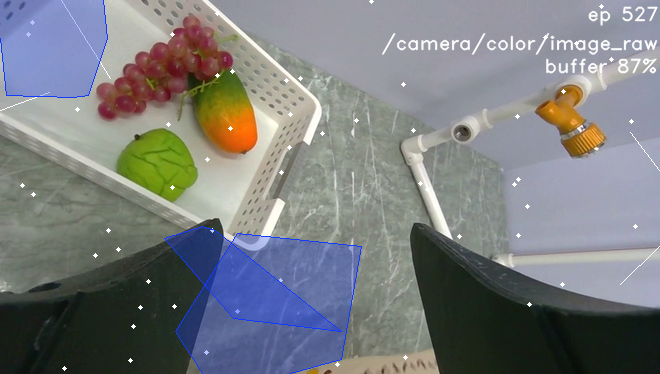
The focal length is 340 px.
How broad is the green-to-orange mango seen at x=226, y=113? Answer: Just about 6.3 cm.
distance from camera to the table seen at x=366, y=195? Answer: Around 57.5 cm.
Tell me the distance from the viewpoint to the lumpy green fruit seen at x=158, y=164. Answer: I'd estimate 30.2 cm.
